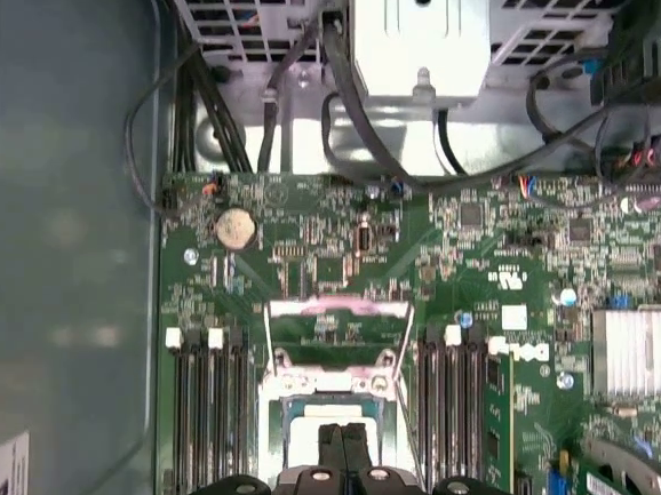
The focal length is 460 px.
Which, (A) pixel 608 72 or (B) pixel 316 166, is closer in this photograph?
(A) pixel 608 72

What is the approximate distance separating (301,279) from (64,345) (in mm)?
117

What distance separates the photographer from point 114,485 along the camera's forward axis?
185mm

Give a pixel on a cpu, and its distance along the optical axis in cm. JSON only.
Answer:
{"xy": [315, 414], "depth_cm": 22.6}

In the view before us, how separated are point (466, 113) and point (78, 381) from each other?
231mm

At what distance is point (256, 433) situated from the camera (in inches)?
9.00

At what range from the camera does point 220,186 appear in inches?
8.78

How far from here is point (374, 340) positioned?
0.773 feet

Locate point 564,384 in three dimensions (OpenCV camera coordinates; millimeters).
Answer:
(121, 71, 236)

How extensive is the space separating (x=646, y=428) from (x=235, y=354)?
0.217m

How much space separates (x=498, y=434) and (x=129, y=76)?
0.237 m

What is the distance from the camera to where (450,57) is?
0.162 metres

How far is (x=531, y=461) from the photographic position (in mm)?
235

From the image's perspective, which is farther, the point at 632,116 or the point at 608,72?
the point at 632,116

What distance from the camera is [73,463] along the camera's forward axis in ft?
0.498

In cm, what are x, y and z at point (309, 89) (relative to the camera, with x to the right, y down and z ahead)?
(-1.2, -8.9, 25.6)

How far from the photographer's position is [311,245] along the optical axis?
0.781 feet

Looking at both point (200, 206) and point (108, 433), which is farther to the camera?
point (200, 206)
